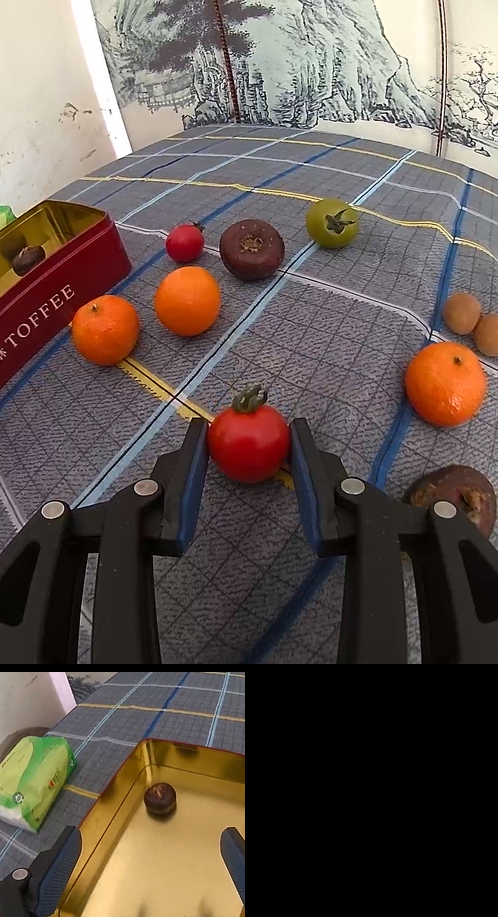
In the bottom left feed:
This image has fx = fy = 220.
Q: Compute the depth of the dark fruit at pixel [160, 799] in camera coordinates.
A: 0.245 metres
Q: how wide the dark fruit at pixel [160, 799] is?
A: 0.036 metres
